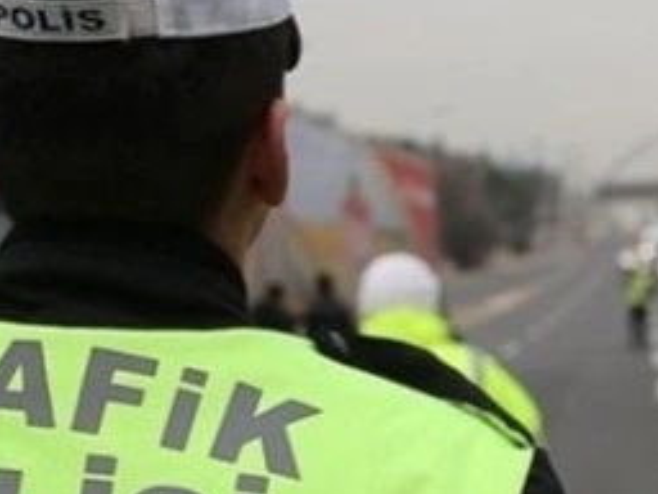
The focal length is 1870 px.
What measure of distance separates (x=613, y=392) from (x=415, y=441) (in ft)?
78.1

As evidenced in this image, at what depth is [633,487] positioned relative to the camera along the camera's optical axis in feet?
47.2

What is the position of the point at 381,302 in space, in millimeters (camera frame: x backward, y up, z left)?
(-6972, -206, -197)

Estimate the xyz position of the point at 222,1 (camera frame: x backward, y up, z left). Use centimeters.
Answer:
(-144, 19, 8)

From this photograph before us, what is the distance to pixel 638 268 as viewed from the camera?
36.5 meters

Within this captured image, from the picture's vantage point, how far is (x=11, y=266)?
1494 mm

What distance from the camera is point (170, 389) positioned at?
139 centimetres

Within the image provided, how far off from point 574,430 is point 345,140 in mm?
7722

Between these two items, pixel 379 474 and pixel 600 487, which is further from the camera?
pixel 600 487

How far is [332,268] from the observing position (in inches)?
941

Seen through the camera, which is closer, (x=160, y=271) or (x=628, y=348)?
(x=160, y=271)

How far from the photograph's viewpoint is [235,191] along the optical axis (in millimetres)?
1518

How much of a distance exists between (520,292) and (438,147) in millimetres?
18771

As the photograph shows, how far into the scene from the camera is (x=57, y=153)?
1.46 metres

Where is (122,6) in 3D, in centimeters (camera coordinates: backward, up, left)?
(-141, 18, 15)

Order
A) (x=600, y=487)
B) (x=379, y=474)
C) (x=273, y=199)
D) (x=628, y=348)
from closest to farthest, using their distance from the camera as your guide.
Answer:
1. (x=379, y=474)
2. (x=273, y=199)
3. (x=600, y=487)
4. (x=628, y=348)

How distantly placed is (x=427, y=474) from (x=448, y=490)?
0.02 metres

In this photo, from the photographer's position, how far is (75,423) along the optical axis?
138 cm

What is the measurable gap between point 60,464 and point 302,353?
0.67 ft

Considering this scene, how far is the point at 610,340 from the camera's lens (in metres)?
39.3

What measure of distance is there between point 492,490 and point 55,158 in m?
0.43

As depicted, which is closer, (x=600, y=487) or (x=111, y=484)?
(x=111, y=484)

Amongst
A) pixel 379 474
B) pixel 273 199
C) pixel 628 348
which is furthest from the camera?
pixel 628 348
